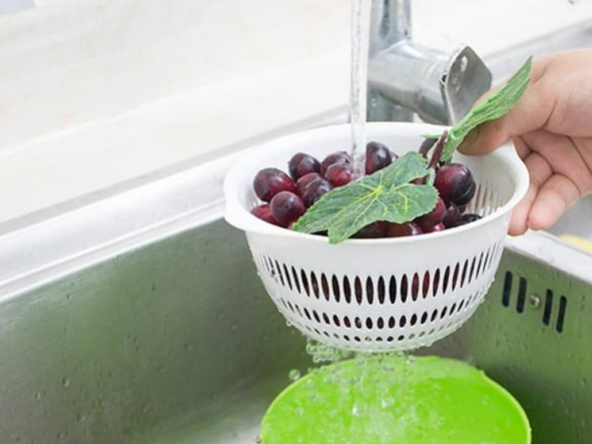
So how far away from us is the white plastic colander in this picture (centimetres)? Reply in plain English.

The white plastic colander sits 92.3 centimeters from the camera.

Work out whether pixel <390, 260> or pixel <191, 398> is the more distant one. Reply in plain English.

Looking at pixel <390, 260> and pixel <191, 398>, the one further back is pixel <191, 398>.

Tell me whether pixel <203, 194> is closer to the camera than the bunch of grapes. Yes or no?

No

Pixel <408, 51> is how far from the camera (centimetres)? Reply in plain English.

The depth of pixel <408, 51> is 117.0 centimeters.

